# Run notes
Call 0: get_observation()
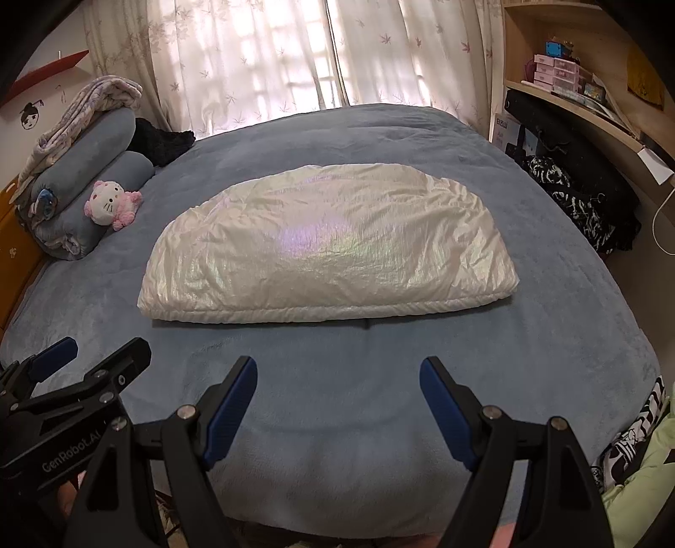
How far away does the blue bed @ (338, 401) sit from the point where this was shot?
26.0 centimetres
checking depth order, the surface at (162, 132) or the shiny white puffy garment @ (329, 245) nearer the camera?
the shiny white puffy garment @ (329, 245)
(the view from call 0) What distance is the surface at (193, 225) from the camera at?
38.6 centimetres
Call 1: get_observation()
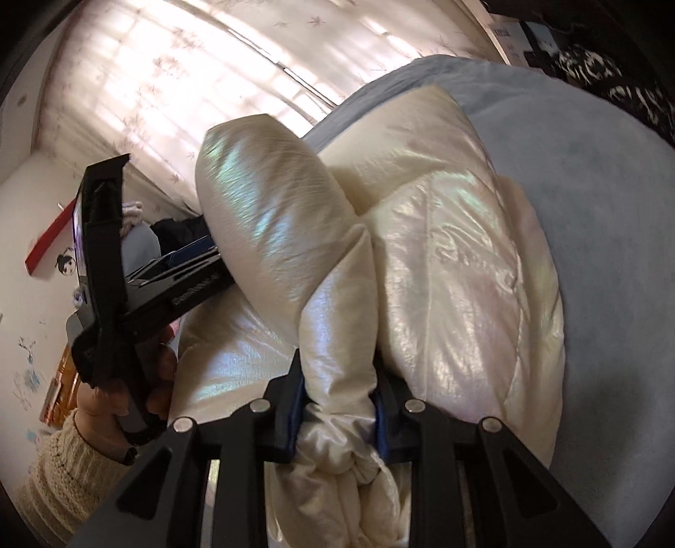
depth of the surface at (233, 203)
9.5 centimetres
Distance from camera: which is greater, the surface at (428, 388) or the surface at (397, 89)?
the surface at (397, 89)
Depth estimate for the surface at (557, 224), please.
14.5 centimetres
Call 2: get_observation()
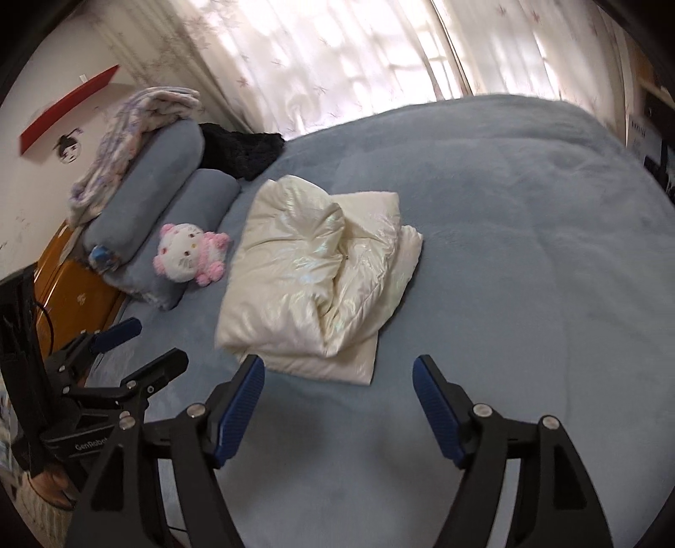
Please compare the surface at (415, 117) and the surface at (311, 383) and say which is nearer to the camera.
the surface at (311, 383)
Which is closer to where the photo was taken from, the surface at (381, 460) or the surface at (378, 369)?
the surface at (381, 460)
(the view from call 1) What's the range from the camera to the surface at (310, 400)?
8.9 centimetres
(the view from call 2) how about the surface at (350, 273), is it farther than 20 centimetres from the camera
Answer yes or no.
yes
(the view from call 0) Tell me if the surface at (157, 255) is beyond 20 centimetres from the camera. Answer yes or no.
yes
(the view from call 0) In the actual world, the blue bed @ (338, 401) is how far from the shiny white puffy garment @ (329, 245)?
17.5 centimetres
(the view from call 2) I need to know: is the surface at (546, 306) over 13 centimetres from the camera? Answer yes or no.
yes
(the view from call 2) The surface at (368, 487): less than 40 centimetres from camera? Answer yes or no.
yes
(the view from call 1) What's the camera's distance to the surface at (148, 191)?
124.1 centimetres
